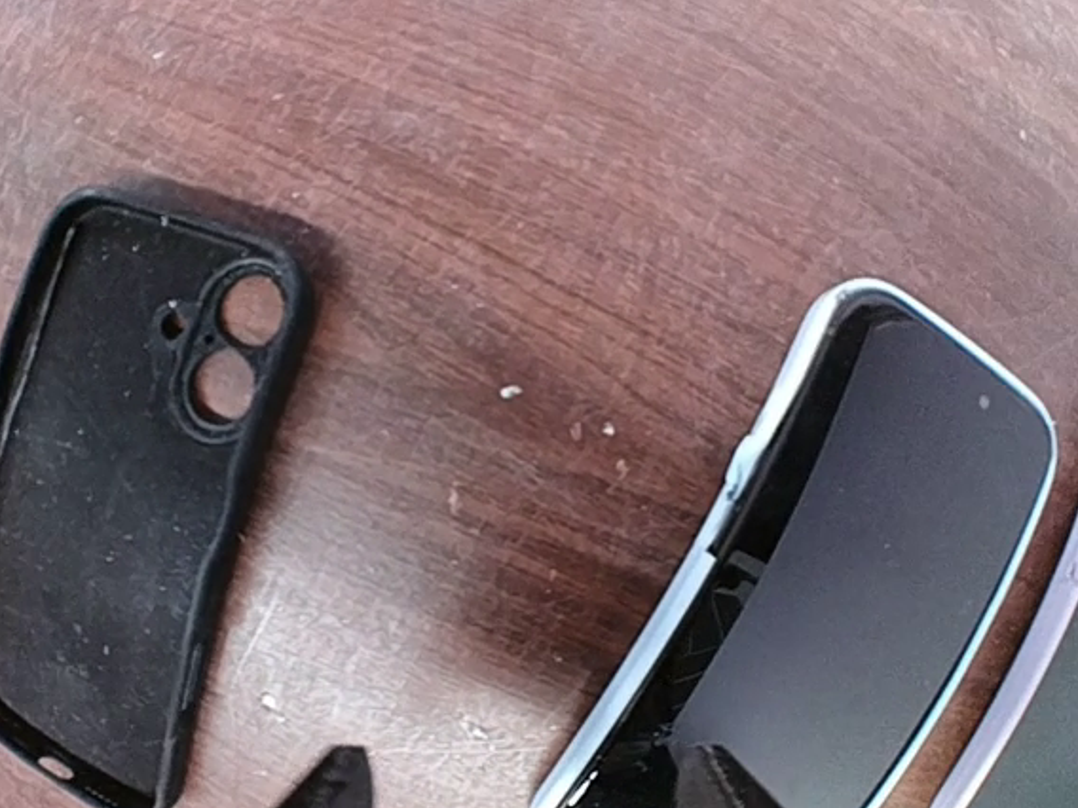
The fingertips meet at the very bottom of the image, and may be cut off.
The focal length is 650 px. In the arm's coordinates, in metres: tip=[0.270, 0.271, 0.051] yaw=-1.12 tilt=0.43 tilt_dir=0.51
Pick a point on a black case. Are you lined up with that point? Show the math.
Black case: at (111, 492)
Spot straight below the gripper: (529, 694)
Error right in the picture ≈ -0.098 m
Error up in the picture ≈ 0.045 m
Picture right, in the arm's axes = (cos(yaw), sin(yaw)) = (cos(-1.12), sin(-1.12)) = (0.436, -0.900)
Picture up, in the arm's axes = (-sin(yaw), cos(yaw)) = (0.900, 0.436)
Move = error right * picture right + error up * picture up = -0.098 * (0.436, -0.900) + 0.045 * (0.900, 0.436) = (-0.002, 0.108) m
Target = tip + move = (0.270, 0.271) + (-0.002, 0.108) = (0.268, 0.379) m
Length of the move = sqrt((-0.002)^2 + 0.108^2) = 0.108 m
Lined up (within 0.02 m)? 0.108 >= 0.02, so no
